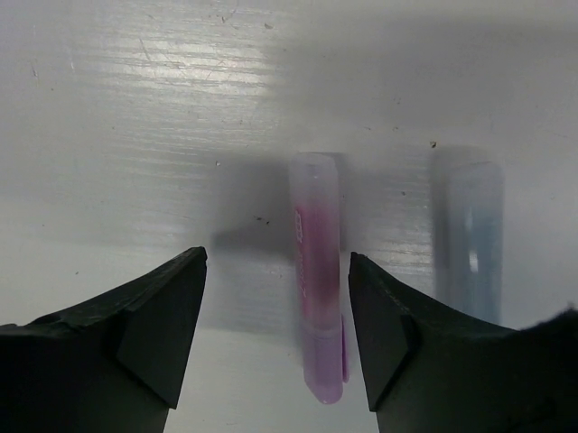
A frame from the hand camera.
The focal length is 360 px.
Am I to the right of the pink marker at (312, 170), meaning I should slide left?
no
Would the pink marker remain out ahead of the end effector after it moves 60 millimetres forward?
no
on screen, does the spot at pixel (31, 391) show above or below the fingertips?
below
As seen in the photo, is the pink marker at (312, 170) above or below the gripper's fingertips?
above
